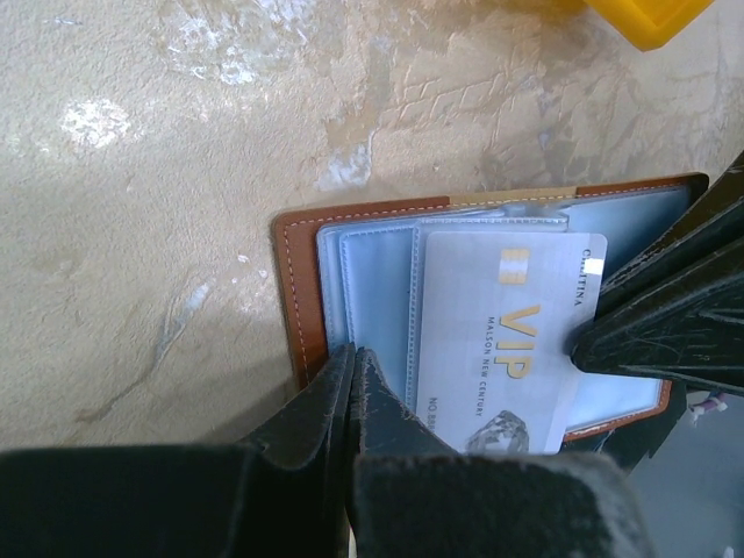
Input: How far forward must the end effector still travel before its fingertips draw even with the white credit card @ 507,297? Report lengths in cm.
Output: About 1.0 centimeters.
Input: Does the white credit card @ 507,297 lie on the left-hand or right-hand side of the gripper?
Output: Right!
